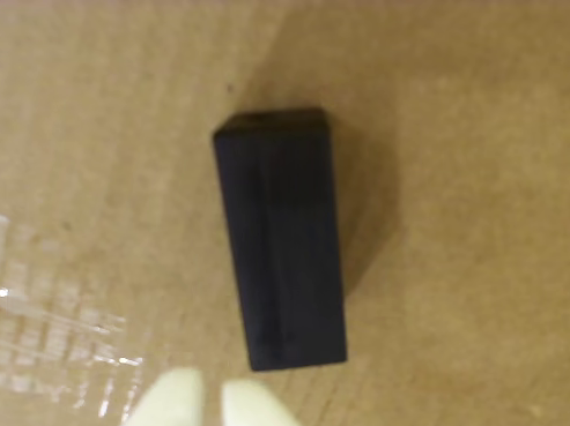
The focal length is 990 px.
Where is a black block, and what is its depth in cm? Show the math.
Pixel: (273, 155)
Endpoints: (269, 112), (294, 366)
Span in pixels = sqrt((294 - 269)^2 + (366 - 112)^2) = 255 px
Physical span ≈ 3.3 cm
Distance = focal length * physical span / span in pixels = 990 * 3.3 / 255 = 12.8 cm
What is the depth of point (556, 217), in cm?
14.1
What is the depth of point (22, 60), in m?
0.130
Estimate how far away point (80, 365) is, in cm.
14.6
